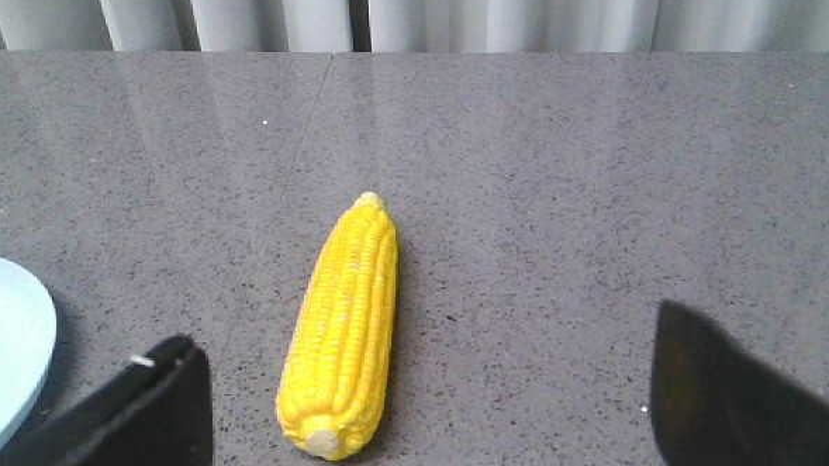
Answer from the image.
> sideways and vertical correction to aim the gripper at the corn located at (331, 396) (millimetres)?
43 millimetres to the left and 117 millimetres down
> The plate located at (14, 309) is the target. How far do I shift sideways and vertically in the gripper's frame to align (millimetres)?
232 millimetres to the left and 128 millimetres down
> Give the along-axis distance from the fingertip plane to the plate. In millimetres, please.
242 millimetres
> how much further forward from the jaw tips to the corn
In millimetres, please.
150 millimetres
